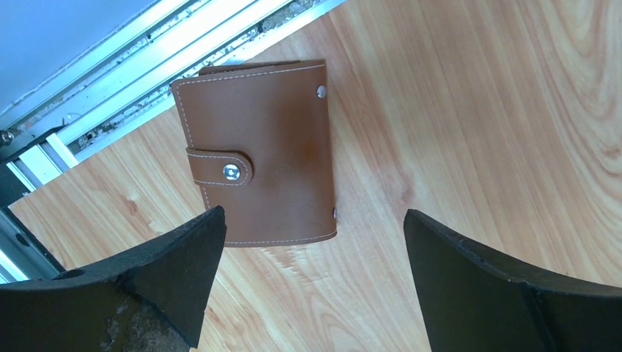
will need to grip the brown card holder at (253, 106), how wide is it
Approx. 7.9 cm
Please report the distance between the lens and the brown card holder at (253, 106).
Approx. 16.7 cm
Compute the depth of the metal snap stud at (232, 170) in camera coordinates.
Approx. 17.8 cm
